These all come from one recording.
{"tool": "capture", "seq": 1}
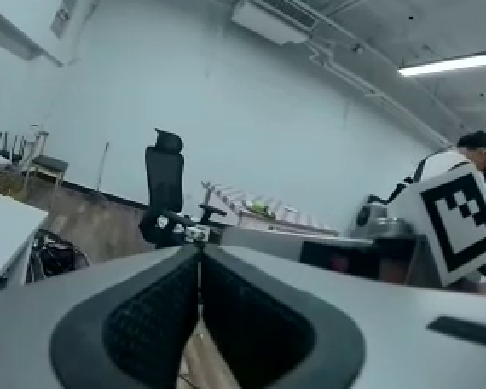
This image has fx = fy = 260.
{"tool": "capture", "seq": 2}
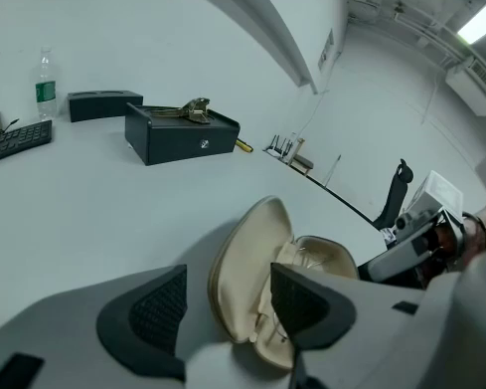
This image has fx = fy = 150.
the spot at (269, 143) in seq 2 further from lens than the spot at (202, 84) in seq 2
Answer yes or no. Yes
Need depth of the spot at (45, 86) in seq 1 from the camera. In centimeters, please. 208
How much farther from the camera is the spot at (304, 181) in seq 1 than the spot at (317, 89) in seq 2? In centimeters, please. 214
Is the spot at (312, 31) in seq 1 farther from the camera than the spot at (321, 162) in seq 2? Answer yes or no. Yes
